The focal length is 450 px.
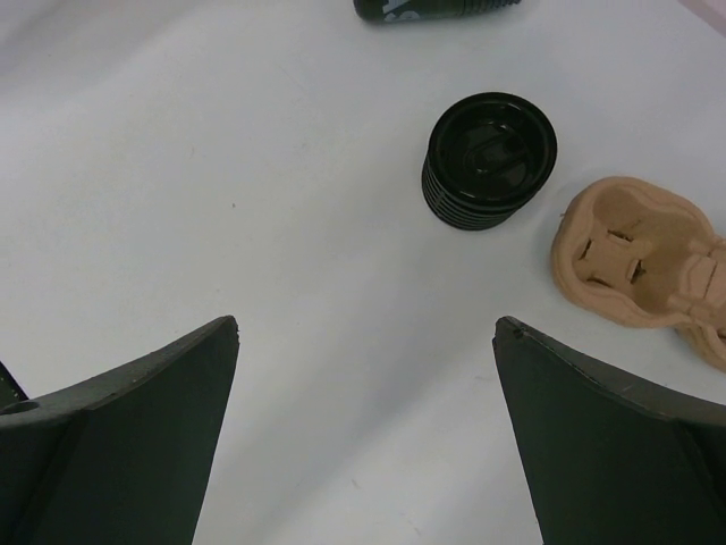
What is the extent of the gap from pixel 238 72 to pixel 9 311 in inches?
12.15

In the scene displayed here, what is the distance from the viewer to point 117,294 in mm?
398

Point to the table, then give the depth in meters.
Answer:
(366, 325), 0.384 meters

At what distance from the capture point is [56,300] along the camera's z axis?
400mm

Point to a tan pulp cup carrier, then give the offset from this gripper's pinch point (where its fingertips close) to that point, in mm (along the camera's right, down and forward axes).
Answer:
[641, 256], offset (228, -33, 215)

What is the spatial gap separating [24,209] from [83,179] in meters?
0.062

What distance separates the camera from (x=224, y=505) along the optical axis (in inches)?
14.29

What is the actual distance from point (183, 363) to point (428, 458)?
30.2 centimetres

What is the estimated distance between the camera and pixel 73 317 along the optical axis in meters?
0.396

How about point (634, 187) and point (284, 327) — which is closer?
point (634, 187)

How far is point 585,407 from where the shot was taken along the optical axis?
0.087m

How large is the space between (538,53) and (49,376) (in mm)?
541

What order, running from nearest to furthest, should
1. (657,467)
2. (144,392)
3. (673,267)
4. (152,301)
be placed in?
1. (657,467)
2. (144,392)
3. (673,267)
4. (152,301)

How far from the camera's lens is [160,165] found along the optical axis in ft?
1.376

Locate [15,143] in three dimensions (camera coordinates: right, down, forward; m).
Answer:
(-0.346, -0.129, 0.430)

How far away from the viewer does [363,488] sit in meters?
0.361

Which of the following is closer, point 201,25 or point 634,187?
point 634,187

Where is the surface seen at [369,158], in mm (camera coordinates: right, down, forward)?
(1, -109, 412)

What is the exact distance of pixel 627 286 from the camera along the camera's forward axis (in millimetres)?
360
